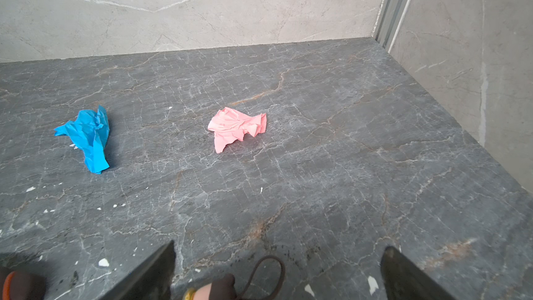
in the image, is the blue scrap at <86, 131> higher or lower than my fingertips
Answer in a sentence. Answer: In the image, the blue scrap at <86, 131> appears higher than the fingertips.
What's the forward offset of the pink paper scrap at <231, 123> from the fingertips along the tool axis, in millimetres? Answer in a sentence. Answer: Depth-wise, along the approach, the pink paper scrap at <231, 123> lies in front of the fingers by 164 millimetres.
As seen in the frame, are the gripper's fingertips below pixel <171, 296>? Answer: No.
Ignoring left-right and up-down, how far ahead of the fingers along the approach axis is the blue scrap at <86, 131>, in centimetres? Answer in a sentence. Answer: The gripper's remaining advance to be level with the blue scrap at <86, 131> is 15.0 centimetres.
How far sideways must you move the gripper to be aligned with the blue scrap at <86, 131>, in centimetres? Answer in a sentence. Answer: The sideways correction needed to align the end effector with the blue scrap at <86, 131> is 21.1 centimetres left.
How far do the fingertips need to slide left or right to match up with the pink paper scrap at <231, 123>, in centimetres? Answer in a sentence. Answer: I need to move sideways to line up with the pink paper scrap at <231, 123>, and the move is 5.3 centimetres left.
